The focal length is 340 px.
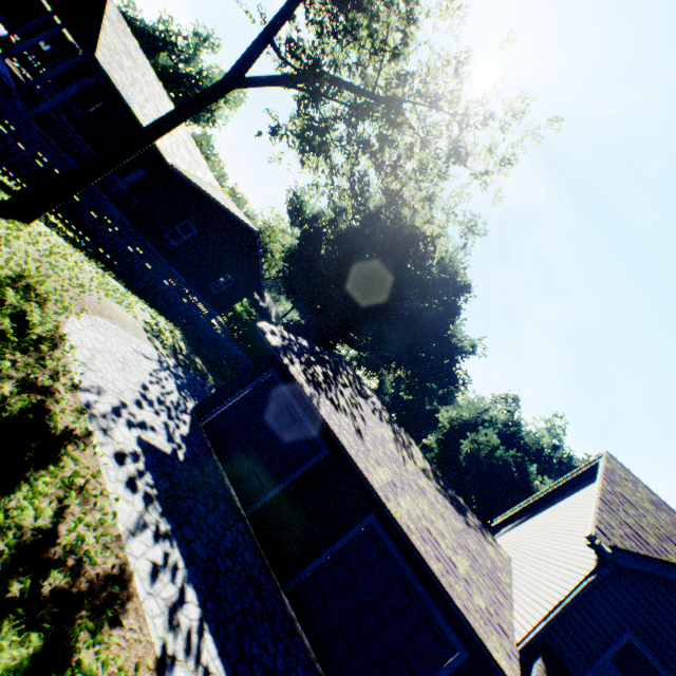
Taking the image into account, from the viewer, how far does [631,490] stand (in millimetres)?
11336

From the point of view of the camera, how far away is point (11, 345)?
5797 mm

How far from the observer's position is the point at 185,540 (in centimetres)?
661

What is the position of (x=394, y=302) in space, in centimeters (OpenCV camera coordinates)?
(634, -397, 3794)

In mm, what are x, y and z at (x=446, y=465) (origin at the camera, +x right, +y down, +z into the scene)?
(15625, 18369, 48781)

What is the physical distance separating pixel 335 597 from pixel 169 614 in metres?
4.83

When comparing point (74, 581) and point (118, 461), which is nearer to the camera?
point (74, 581)

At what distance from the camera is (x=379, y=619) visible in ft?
26.8

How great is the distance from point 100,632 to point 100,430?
3.46m

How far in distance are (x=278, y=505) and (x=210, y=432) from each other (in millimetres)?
3316

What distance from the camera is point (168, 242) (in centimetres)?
1959

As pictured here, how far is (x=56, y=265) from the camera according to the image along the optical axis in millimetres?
9352

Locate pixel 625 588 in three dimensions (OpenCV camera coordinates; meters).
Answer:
(6.47, 5.64, 7.60)

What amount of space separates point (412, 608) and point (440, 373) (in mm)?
34323

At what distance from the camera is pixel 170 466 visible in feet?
25.9

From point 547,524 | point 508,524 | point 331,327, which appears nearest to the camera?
point 547,524

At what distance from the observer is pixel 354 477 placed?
965cm

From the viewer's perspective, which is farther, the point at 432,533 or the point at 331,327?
the point at 331,327

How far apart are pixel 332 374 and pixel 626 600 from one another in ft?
31.9

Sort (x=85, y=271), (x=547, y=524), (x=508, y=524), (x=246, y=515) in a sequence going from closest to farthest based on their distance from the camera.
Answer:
(x=246, y=515) → (x=85, y=271) → (x=547, y=524) → (x=508, y=524)

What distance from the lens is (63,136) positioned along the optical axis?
685 inches

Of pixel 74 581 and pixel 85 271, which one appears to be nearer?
pixel 74 581

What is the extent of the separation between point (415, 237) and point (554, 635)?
3455 cm
